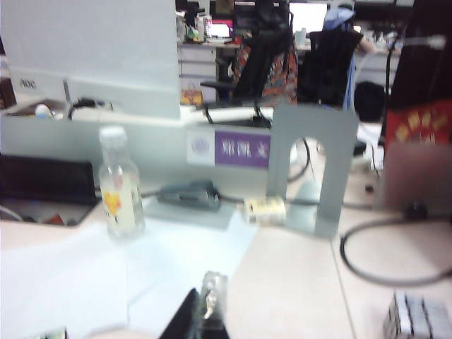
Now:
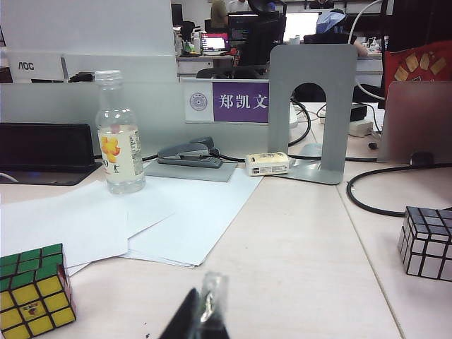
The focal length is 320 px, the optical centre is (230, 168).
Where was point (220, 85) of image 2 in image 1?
[222, 134]
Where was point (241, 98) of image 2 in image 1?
[242, 146]
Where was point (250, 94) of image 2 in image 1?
[252, 143]
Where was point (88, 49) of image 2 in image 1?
[91, 74]
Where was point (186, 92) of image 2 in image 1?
[189, 138]
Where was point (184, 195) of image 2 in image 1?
[183, 246]
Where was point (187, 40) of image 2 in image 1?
[191, 25]
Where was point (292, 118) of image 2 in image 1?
[292, 155]
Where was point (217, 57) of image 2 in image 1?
[220, 46]
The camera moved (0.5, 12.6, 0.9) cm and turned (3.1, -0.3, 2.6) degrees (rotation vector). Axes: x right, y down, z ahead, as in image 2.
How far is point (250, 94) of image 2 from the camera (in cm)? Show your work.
In image 1: (252, 143)
Lens distortion: small
Corrected for the turn = (252, 143) rotated by (-3.1, 0.3, -2.6) degrees = (253, 159)
Disparity in y = 159 - 94 = 65 px
Pixels from centre = 159 - 168 = -9 px
Depth = (focal length * move down - pixels from centre * move ahead) / disparity = (320 * 12.6 - (-9) * 0.9) / 65 = (4032 - (-8.1)) / 65 = 4040.1 / 65 = 62.2 cm
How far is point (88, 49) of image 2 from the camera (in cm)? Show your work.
In image 1: (91, 74)
Lens distortion: small
Corrected for the turn = (91, 74) rotated by (-3.1, 0.3, -2.6) degrees = (91, 99)
Disparity in y = 99 - 49 = 50 px
Pixels from centre = 99 - 168 = -69 px
Depth = (focal length * move down - pixels from centre * move ahead) / disparity = (320 * 12.6 - (-69) * 0.9) / 50 = (4032 - (-62.1)) / 50 = 4094.1 / 50 = 81.9 cm
